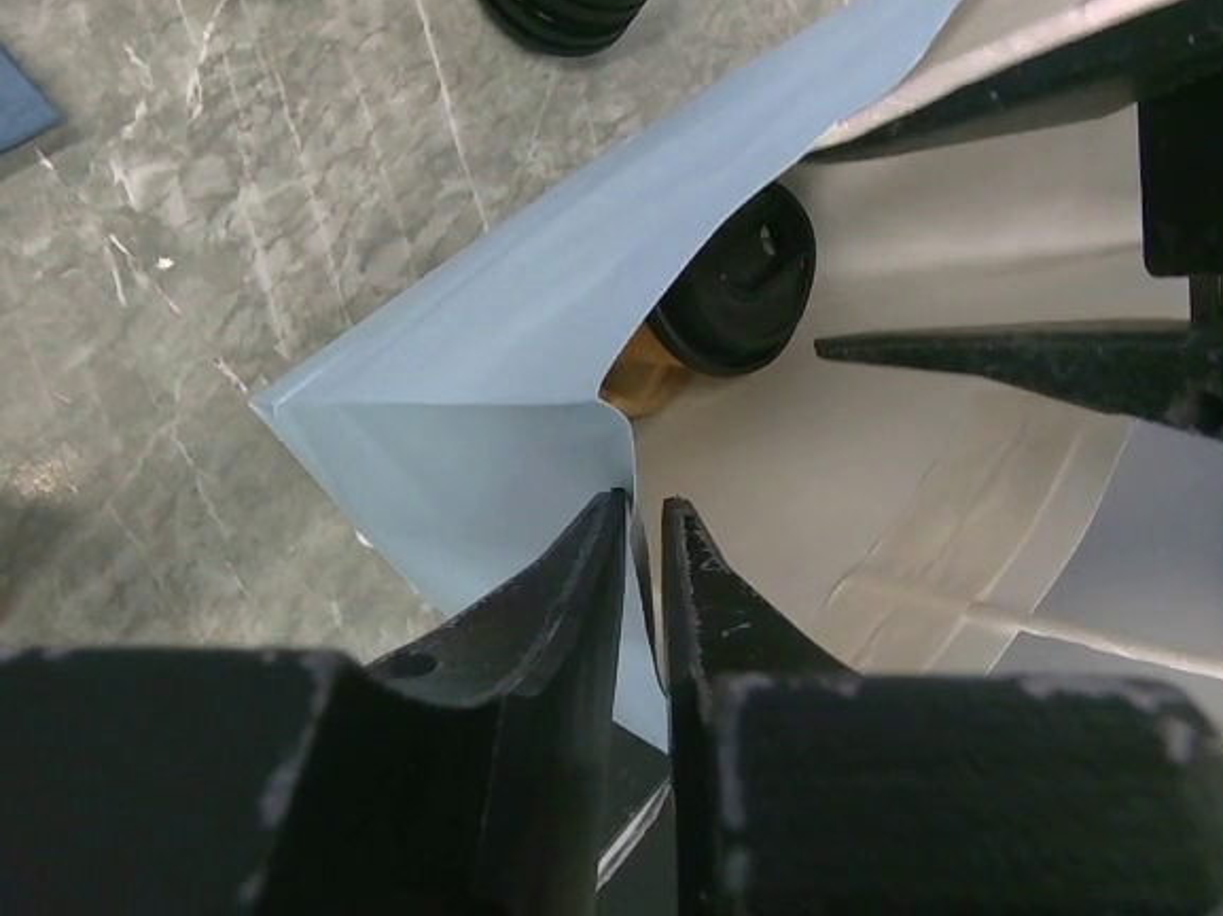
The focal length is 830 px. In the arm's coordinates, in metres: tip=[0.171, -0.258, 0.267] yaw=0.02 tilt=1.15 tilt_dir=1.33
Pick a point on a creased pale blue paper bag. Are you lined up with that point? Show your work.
Creased pale blue paper bag: pixel (454, 386)
Where the gripper would land if it went straight down: (377, 548)
Offset right in the picture ≈ -0.031 m (measured in the arm's xy plane; from this camera angle, the point appears right of the landing spot)
Offset up in the picture ≈ 0.022 m
Picture right, in the arm's axes = (cos(yaw), sin(yaw)) = (cos(0.02), sin(0.02)) = (1.000, 0.020)
Picture up, in the arm's axes = (-sin(yaw), cos(yaw)) = (-0.020, 1.000)
Move = offset right × picture right + offset up × picture up = -0.031 × (1.000, 0.020) + 0.022 × (-0.020, 1.000) = (-0.031, 0.021) m
Target = tip + move = (0.171, -0.258) + (-0.031, 0.021) = (0.140, -0.237) m
Distance to move = √((-0.031)² + 0.021²) = 0.037 m
Lined up (within 0.02 m)? 0.037 ≥ 0.02, so no
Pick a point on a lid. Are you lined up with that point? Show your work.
Lid: pixel (732, 310)
Where the gripper would land if it went straight down: (377, 548)
Offset right in the picture ≈ 0.096 m
Offset up in the picture ≈ 0.087 m
Picture right, in the arm's axes = (cos(yaw), sin(yaw)) = (cos(0.02), sin(0.02)) = (1.000, 0.020)
Picture up, in the arm's axes = (-sin(yaw), cos(yaw)) = (-0.020, 1.000)
Move = offset right × picture right + offset up × picture up = 0.096 × (1.000, 0.020) + 0.087 × (-0.020, 1.000) = (0.094, 0.089) m
Target = tip + move = (0.171, -0.258) + (0.094, 0.089) = (0.265, -0.169) m
Distance to move = √(0.094² + 0.089²) = 0.129 m
Lined up (within 0.02 m)? 0.129 ≥ 0.02, so no
